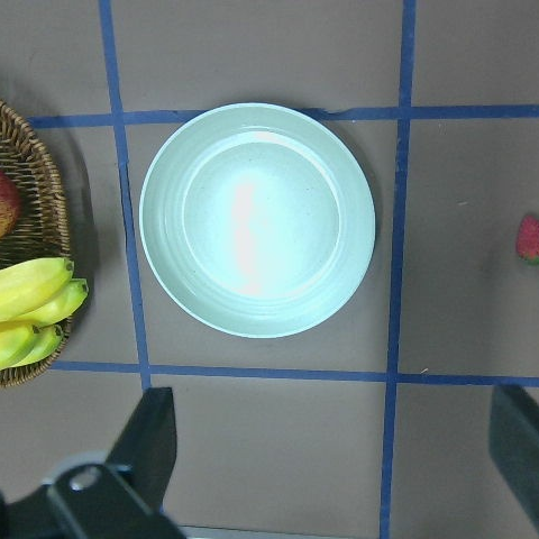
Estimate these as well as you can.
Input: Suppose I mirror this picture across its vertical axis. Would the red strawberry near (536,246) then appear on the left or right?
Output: Left.
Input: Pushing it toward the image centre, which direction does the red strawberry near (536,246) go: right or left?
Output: Left.
